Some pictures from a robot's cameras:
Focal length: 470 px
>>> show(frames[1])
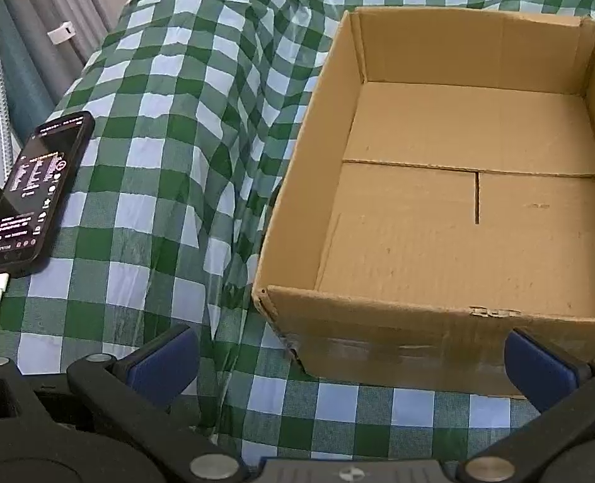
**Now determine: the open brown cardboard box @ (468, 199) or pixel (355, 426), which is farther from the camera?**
the open brown cardboard box @ (468, 199)

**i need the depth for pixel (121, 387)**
85 mm

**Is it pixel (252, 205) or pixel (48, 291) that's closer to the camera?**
pixel (48, 291)

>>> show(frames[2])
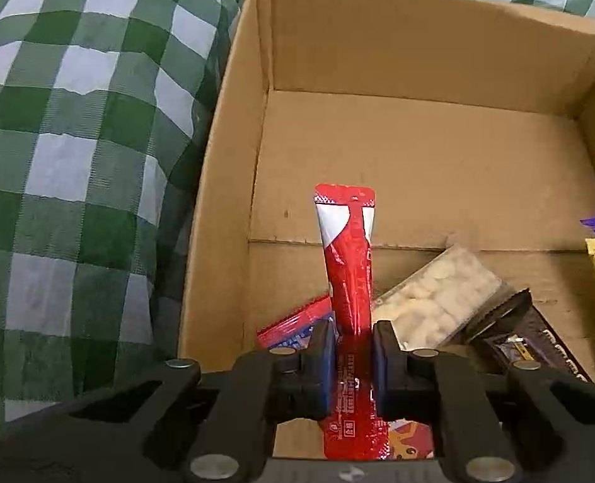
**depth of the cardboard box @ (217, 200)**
216 mm

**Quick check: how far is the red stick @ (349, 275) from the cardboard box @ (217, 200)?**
90 mm

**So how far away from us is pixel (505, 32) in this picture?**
277 mm

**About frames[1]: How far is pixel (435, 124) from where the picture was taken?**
465 mm

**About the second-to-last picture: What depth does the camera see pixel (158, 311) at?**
332 mm

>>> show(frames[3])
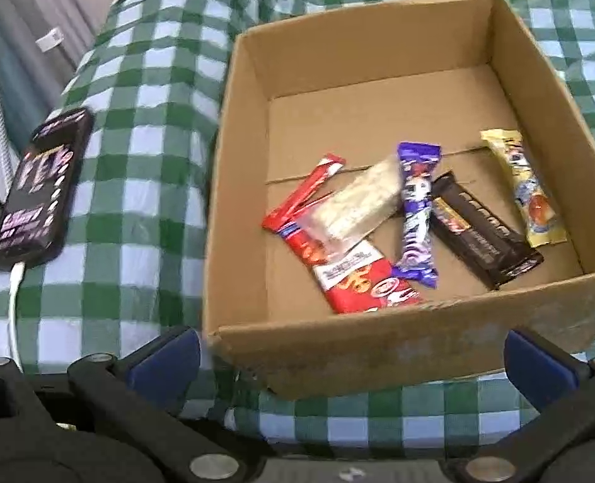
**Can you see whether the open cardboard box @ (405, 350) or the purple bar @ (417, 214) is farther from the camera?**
the purple bar

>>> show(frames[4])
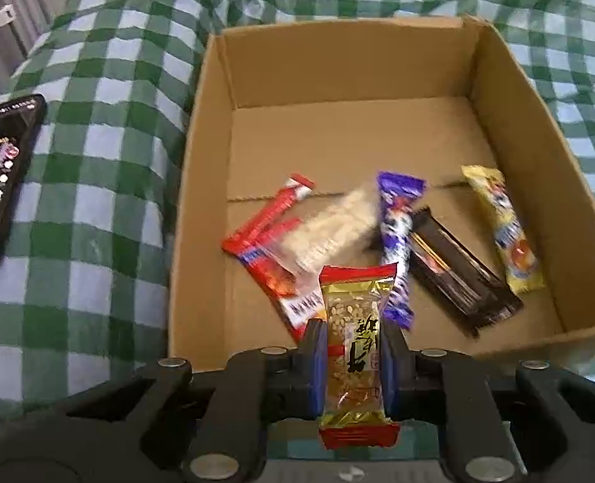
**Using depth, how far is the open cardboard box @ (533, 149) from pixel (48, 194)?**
374 mm

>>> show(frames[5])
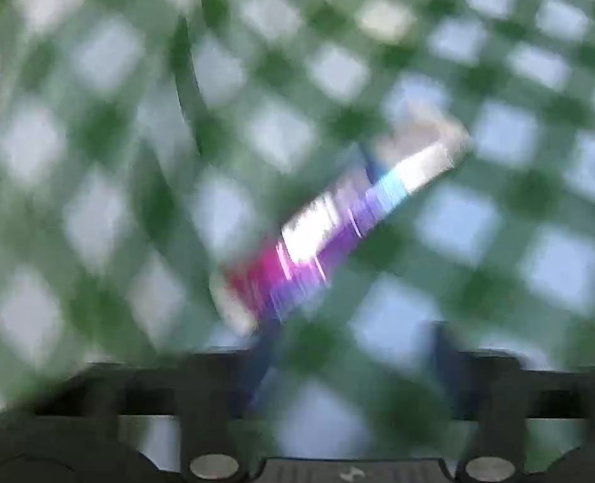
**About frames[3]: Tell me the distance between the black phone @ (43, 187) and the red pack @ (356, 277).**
266 mm

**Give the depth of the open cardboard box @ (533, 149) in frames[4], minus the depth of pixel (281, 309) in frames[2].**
77 mm

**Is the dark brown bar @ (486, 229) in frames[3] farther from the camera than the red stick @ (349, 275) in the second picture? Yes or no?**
yes

